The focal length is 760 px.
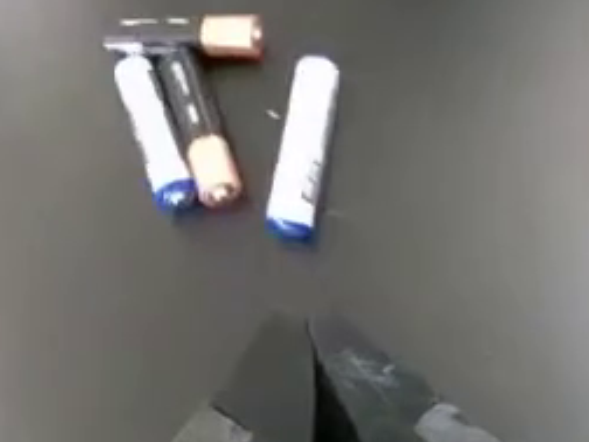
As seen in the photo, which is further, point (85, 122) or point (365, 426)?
point (85, 122)

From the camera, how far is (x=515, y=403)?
0.15 meters

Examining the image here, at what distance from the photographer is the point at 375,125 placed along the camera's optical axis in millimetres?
183

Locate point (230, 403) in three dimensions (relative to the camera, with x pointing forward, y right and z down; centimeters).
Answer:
(7.5, -0.7, 1.8)

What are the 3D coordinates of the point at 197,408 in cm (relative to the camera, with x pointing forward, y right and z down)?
(16.6, -2.2, 4.1)

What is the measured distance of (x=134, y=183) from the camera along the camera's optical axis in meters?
0.19

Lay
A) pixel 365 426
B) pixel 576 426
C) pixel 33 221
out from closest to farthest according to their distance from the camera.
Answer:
pixel 365 426 < pixel 576 426 < pixel 33 221

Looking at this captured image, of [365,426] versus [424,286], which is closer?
[365,426]

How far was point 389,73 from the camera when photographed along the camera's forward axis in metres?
0.19

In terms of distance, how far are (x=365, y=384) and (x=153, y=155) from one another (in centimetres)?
11.6

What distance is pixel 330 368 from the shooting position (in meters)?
0.09

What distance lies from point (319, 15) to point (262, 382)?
0.454ft

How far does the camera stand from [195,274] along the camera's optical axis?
0.18 m

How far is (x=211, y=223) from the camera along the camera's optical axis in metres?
0.18

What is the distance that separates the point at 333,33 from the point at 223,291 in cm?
7.2

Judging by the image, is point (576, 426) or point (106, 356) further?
point (106, 356)

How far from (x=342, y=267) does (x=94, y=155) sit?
2.96 inches

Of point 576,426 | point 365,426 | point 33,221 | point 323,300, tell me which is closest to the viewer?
point 365,426

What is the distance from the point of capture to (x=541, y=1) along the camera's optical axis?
186 millimetres

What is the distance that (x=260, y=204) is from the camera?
18.1 cm

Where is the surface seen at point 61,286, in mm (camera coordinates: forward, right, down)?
(187, -59, 16)

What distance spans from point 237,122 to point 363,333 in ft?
0.21

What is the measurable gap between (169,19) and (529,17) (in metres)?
0.09
